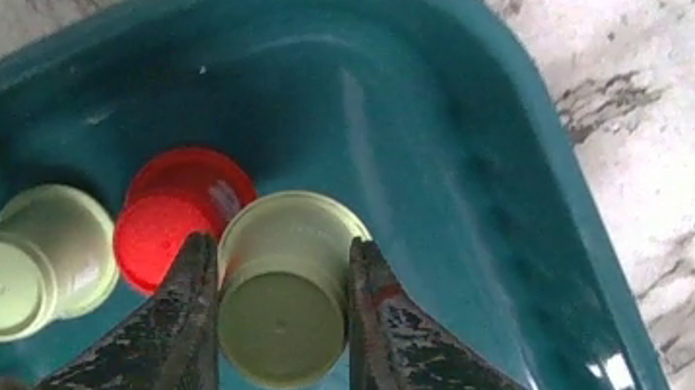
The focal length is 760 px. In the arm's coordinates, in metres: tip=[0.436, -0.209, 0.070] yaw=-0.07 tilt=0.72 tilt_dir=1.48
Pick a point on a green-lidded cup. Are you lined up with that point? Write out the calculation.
Green-lidded cup: at (284, 255)
Going straight down, the gripper lands at: (270, 253)
Gap right in the picture ≈ 0.003 m
Gap up in the picture ≈ 0.007 m
Picture right, in the arm's axes = (cos(yaw), sin(yaw)) = (cos(-0.07), sin(-0.07)) = (0.998, -0.070)
Picture up, in the arm's axes = (-sin(yaw), cos(yaw)) = (0.070, 0.998)
Move = gap right × picture right + gap up × picture up = 0.003 × (0.998, -0.070) + 0.007 × (0.070, 0.998) = (0.003, 0.007) m
Target = tip + move = (0.436, -0.209) + (0.003, 0.007) = (0.439, -0.202) m
Length of the move = √(0.003² + 0.007²) = 0.008 m
Lined up (within 0.02 m)? 0.008 < 0.02, so yes
